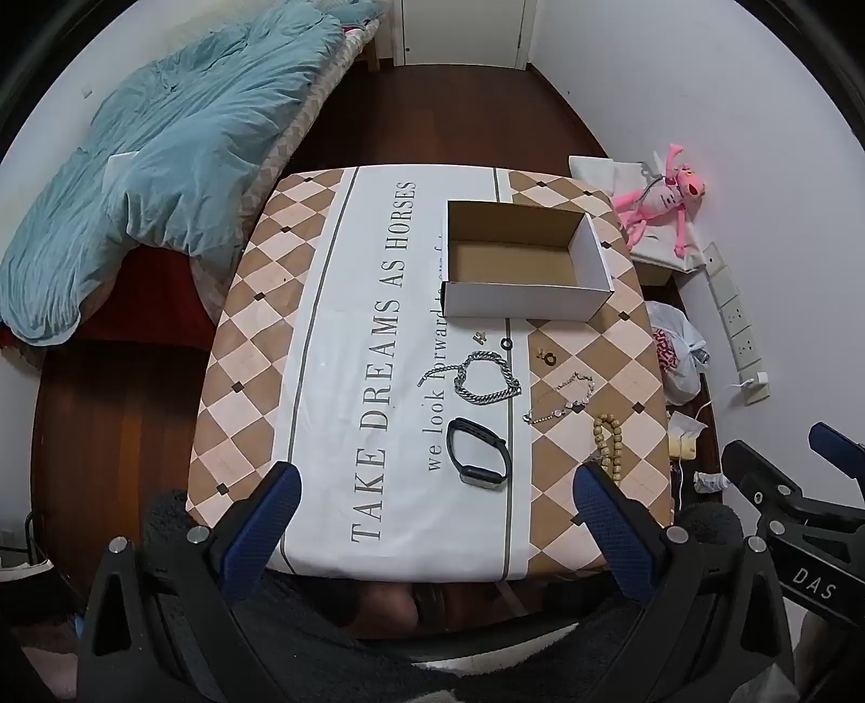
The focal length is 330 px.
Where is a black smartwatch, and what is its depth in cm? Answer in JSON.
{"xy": [479, 477], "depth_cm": 29.7}
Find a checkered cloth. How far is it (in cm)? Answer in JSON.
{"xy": [611, 347], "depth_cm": 35.8}
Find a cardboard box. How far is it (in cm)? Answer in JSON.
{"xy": [512, 259], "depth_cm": 39.7}
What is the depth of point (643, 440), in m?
0.32
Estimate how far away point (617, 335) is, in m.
0.36
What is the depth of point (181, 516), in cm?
27.6
